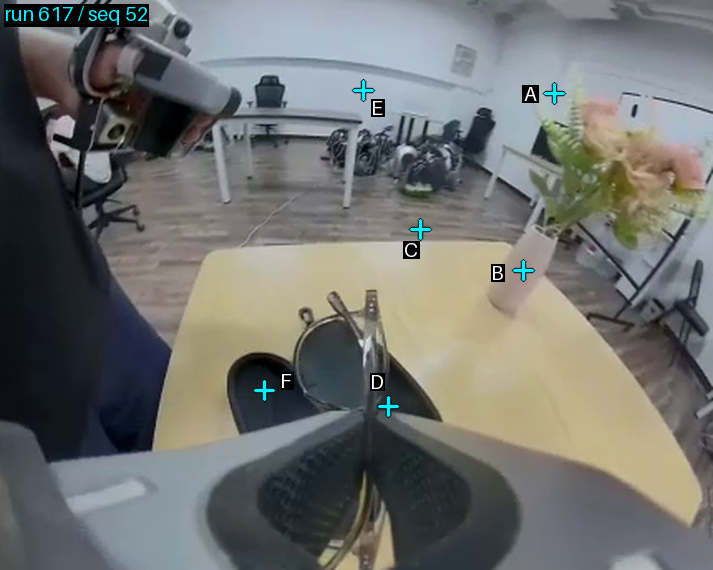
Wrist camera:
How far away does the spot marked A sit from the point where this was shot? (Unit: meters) Close to 2.56 meters.
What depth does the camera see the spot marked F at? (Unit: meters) The camera is 0.20 meters from the spot marked F.
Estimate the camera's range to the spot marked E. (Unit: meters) The depth is 3.83 meters.
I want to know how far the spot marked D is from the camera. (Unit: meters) 0.21 meters or so.
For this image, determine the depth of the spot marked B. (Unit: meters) Around 0.30 meters.
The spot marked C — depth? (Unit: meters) Estimated at 2.16 meters.
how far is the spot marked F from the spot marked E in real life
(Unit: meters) ~5.10 meters
